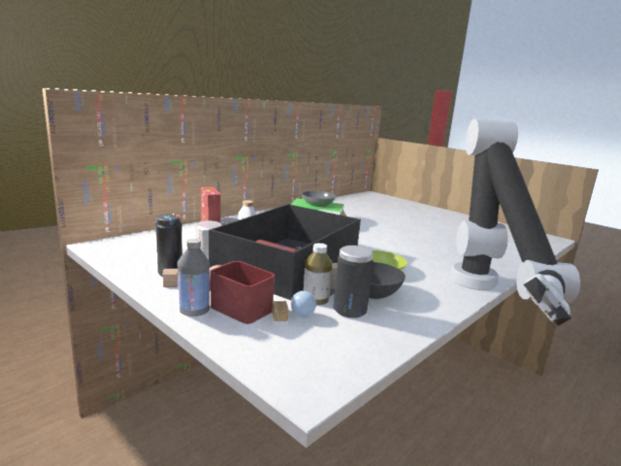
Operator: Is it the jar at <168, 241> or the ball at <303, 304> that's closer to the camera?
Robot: In the depth comparison of the jar at <168, 241> and the ball at <303, 304>, the closer one is the ball.
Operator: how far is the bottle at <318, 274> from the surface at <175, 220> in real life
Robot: The bottle at <318, 274> lies at a distance from the surface at <175, 220> of about 379 millimetres.
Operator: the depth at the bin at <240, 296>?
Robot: Seen from the camera, the bin at <240, 296> lies at a depth of 902 millimetres.
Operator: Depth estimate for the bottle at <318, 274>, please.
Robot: Looking through the camera, the bottle at <318, 274> is about 992 millimetres away.
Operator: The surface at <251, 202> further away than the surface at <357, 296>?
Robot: Yes
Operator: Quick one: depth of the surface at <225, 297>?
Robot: The distance between the lens and the surface at <225, 297> is 930 millimetres.
